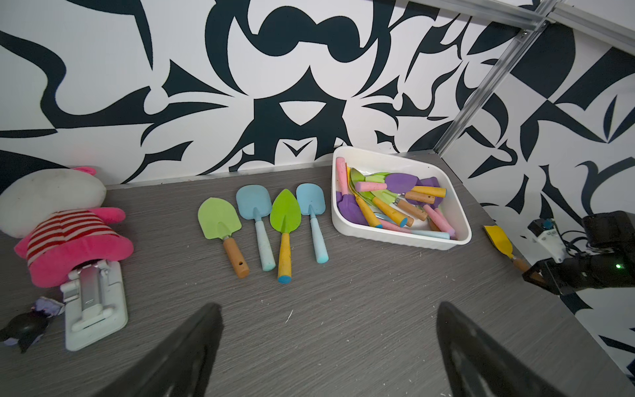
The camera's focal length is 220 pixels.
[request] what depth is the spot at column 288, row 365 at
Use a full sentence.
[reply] From the lens, the spot at column 288, row 365 is about 36.2 centimetres away.
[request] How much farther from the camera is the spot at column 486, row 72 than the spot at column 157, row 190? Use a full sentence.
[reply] Taking the spot at column 157, row 190 as the reference, the spot at column 486, row 72 is farther away by 20.9 centimetres.
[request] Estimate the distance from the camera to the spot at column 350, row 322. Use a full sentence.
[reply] The depth of the spot at column 350, row 322 is 42.6 centimetres.
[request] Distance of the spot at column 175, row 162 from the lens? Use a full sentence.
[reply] The distance between the lens and the spot at column 175, row 162 is 51.3 centimetres.
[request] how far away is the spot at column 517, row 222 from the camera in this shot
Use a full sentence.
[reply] The camera sees the spot at column 517, row 222 at a depth of 70.5 centimetres.
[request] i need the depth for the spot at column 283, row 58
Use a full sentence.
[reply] The spot at column 283, row 58 appears at a camera distance of 44.2 centimetres.
